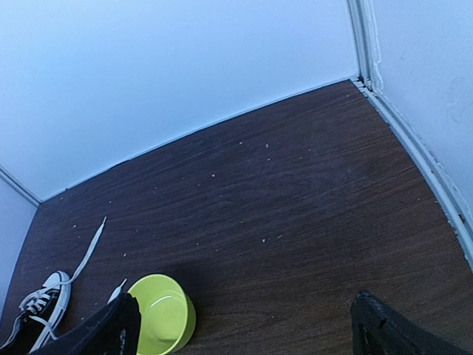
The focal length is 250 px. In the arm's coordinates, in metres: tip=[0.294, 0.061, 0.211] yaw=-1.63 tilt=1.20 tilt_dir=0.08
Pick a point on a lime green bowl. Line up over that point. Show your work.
Lime green bowl: at (166, 308)
Spot straight below the gripper: (310, 342)
Gap right in the picture: about -0.187 m
Gap up in the picture: about 0.055 m
Picture right, in the arm's axes = (cos(yaw), sin(yaw)) = (cos(-1.63), sin(-1.63)) = (-0.059, -0.998)
Picture up, in the arm's axes = (-sin(yaw), cos(yaw)) = (0.998, -0.059)
Move = gap right * picture right + gap up * picture up = -0.187 * (-0.059, -0.998) + 0.055 * (0.998, -0.059) = (0.066, 0.183) m
Goal = tip + move = (0.294, 0.061) + (0.066, 0.183) = (0.360, 0.244) m
Distance to move = sqrt(0.066^2 + 0.183^2) = 0.195 m
Lined up to begin with (within 0.02 m)? 0.195 >= 0.02, so no
